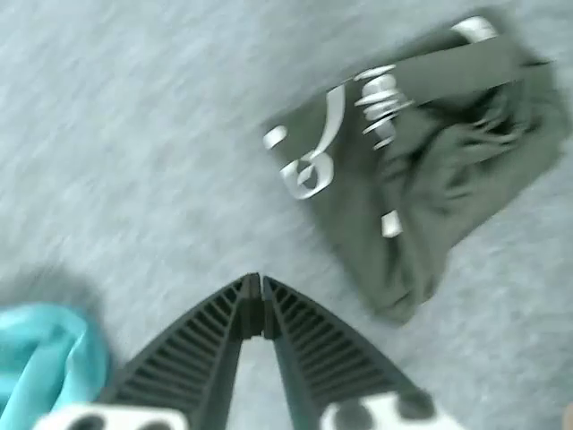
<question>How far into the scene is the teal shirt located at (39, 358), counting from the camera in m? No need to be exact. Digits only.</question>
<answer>0.25</answer>
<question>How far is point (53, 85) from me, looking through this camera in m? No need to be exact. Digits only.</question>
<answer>0.30</answer>
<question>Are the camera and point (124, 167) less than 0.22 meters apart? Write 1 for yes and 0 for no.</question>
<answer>0</answer>
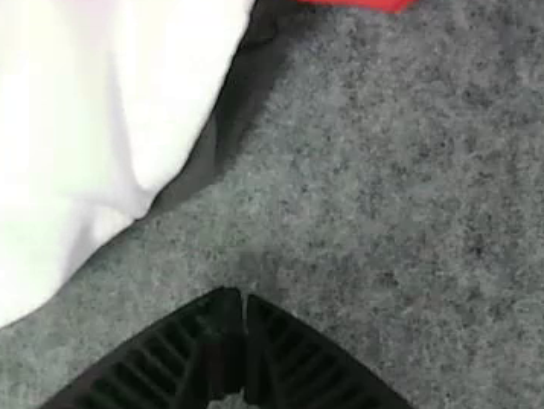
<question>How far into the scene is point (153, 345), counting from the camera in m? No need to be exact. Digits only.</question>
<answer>0.11</answer>
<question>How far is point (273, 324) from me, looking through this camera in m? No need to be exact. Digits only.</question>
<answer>0.12</answer>
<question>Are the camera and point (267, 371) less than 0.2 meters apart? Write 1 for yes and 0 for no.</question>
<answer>1</answer>
